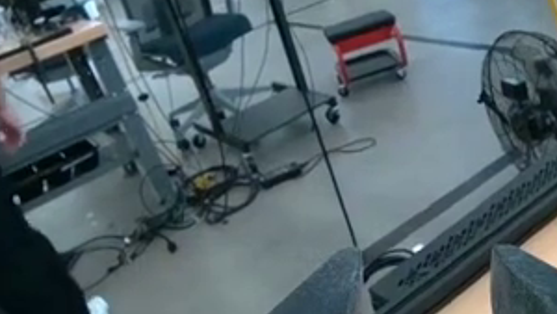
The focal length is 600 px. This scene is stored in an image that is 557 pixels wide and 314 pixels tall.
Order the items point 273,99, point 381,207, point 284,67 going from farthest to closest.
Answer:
1. point 284,67
2. point 273,99
3. point 381,207

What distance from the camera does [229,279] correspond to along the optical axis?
2.164 m

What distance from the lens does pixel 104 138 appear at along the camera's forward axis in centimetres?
288.4

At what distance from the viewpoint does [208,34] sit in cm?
306.3

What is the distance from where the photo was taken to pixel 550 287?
8.1 centimetres

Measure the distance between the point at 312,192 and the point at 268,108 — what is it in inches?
30.95

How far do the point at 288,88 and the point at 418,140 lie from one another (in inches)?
37.08

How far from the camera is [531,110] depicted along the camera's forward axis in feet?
5.628

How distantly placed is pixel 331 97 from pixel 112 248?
50.11 inches

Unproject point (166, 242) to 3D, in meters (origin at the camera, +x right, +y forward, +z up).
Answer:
(-0.445, 2.545, -0.349)

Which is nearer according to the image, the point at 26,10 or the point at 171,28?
the point at 26,10

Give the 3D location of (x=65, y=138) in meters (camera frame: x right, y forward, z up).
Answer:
(-0.880, 2.689, 0.078)

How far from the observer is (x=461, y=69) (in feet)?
10.483

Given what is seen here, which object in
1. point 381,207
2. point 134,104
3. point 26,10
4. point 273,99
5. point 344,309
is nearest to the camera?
point 344,309

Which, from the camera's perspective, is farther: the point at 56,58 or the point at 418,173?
the point at 56,58

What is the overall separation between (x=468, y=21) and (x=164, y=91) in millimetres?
2021

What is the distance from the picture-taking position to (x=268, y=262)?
2.177 meters

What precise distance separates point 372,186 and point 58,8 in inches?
59.80

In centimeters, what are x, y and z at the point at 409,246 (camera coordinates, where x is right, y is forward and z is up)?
(44.5, 199.2, -30.1)

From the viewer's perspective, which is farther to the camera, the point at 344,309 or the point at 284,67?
the point at 284,67

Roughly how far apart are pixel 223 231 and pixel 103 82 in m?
0.840

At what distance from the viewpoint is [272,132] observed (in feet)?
10.350

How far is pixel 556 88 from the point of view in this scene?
1.661 meters
